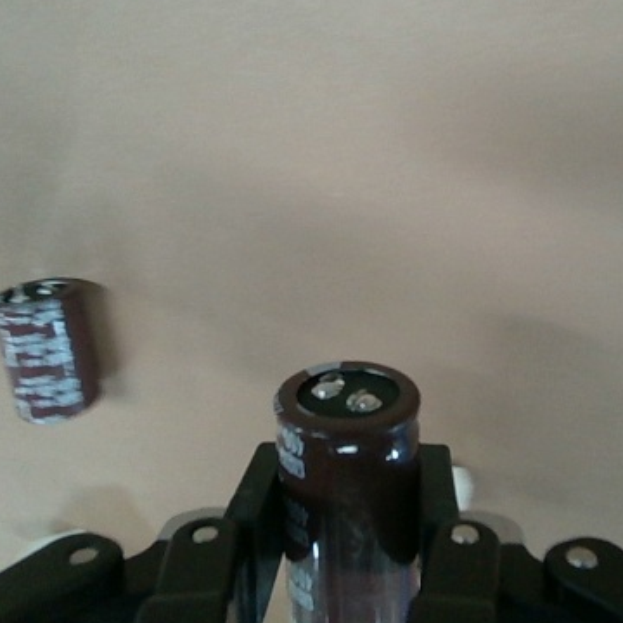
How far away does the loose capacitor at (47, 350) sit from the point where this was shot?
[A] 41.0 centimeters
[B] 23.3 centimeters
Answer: [B]
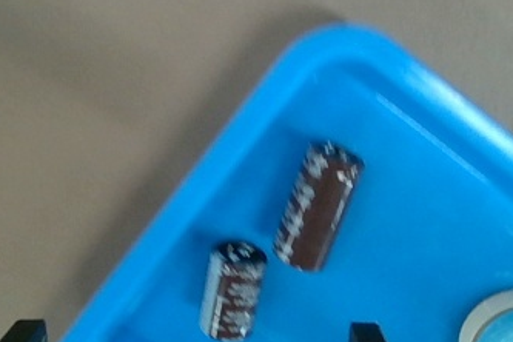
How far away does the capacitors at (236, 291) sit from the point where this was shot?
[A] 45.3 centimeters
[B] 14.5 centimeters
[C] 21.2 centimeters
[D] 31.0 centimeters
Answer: [D]
